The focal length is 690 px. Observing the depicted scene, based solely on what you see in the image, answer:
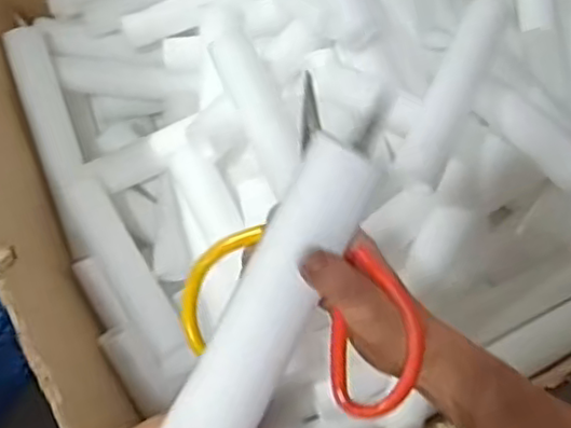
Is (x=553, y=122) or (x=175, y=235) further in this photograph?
(x=175, y=235)

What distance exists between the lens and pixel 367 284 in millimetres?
392

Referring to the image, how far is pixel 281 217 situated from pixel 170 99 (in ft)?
1.795

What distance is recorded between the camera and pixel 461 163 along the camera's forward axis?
66.5 cm

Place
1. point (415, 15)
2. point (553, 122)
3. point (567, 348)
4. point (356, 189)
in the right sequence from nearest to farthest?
point (356, 189), point (553, 122), point (415, 15), point (567, 348)

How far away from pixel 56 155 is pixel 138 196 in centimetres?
10.7

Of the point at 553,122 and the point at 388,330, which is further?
the point at 553,122

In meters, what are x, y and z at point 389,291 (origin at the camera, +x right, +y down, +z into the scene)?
(0.061, 0.044, 0.401)

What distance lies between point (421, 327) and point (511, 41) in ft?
1.622

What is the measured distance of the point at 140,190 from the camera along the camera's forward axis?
865mm

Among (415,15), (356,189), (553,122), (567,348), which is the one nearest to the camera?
(356,189)

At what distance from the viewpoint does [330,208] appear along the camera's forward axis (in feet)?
1.252

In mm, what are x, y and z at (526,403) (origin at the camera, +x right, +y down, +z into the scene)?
(149, 116, 425)

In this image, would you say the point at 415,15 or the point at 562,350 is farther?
the point at 562,350

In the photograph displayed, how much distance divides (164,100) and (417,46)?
13.63 inches

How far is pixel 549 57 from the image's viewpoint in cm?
73.1

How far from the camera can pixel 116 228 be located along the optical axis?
0.790m

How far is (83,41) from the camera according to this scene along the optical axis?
866 mm

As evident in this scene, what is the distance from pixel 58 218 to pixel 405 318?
0.559 metres

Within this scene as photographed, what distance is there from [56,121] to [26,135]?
0.125 ft

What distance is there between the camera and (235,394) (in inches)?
15.05

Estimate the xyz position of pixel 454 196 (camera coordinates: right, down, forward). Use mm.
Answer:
(165, -17, 655)

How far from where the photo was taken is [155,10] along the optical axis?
0.811 meters
